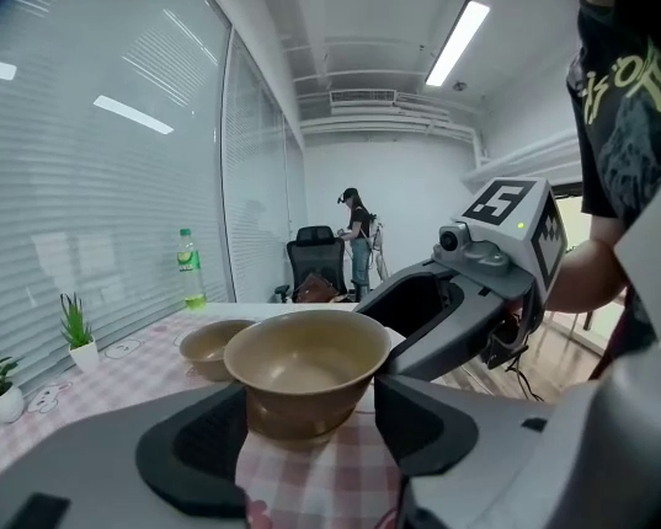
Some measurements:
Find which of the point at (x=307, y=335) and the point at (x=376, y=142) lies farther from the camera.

The point at (x=376, y=142)

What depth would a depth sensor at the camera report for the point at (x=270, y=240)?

1.320 meters

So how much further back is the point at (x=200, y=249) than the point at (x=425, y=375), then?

0.506 meters

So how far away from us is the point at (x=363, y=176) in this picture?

3.006 meters

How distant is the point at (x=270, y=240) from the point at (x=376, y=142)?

2.829 meters

